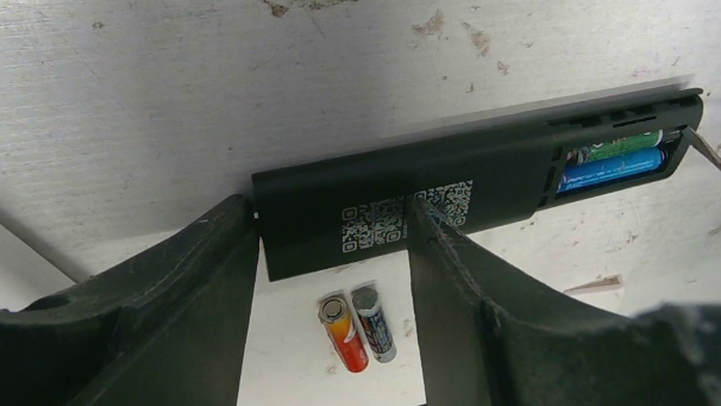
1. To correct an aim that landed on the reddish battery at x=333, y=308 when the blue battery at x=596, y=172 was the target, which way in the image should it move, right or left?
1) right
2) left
1)
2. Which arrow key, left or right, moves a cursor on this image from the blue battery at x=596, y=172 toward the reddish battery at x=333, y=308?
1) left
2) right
1)
